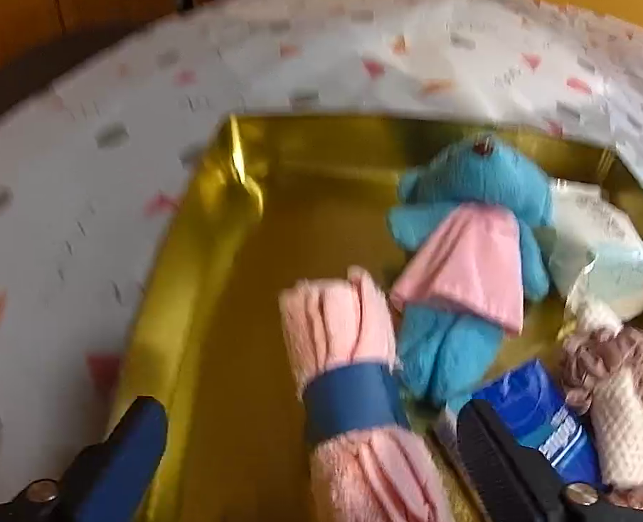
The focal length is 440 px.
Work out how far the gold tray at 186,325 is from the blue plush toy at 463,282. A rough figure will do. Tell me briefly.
14 cm or so.
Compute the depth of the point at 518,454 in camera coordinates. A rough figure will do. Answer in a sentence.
It's about 8 cm away.
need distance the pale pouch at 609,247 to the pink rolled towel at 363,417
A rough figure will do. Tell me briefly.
About 17 cm apart.
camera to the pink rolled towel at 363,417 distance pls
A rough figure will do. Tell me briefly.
Around 15 cm.
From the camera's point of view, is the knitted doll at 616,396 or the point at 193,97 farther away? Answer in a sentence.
The point at 193,97, it's more distant.
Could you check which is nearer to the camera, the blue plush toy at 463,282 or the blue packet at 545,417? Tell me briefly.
The blue packet.
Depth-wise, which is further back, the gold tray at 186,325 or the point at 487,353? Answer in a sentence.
The gold tray at 186,325 is further away.
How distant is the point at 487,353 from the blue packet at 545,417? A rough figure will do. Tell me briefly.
roughly 4 cm
